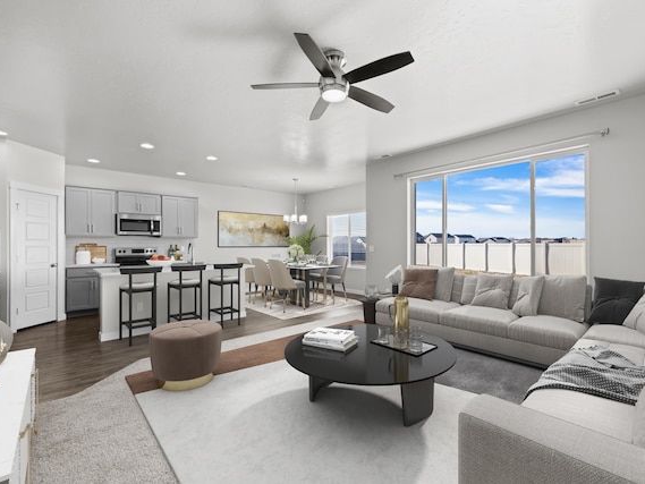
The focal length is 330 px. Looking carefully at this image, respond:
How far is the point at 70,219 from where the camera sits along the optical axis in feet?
19.4

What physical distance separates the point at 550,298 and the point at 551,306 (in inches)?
3.2

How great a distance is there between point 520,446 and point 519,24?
8.21ft

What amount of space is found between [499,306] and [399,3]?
3.14m

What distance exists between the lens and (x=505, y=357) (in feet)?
10.4

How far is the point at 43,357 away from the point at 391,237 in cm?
484

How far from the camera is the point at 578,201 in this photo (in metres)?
3.67

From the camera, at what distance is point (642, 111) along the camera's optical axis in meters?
3.14

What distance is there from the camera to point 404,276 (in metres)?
4.59

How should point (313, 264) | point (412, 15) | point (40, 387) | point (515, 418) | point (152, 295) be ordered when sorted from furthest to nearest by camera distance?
point (313, 264) > point (152, 295) > point (40, 387) > point (412, 15) > point (515, 418)

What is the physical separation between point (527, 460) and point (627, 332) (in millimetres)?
2359

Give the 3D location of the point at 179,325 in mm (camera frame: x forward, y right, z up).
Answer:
(2994, -1277, -754)

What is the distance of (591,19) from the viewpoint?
208 centimetres

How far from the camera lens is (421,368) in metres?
2.03

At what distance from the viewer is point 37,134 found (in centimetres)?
440

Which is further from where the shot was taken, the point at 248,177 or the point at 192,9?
the point at 248,177

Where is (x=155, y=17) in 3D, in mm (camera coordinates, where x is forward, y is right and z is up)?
(2157, -1070, 1449)

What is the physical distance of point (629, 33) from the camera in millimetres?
2210

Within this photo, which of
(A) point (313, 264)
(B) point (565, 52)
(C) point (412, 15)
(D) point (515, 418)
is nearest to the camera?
(D) point (515, 418)

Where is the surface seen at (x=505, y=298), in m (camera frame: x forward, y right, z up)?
(3.61, 2.09, -0.65)

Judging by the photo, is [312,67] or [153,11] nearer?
[153,11]

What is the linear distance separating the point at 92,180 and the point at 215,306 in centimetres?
362

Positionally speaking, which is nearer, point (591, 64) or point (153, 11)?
point (153, 11)
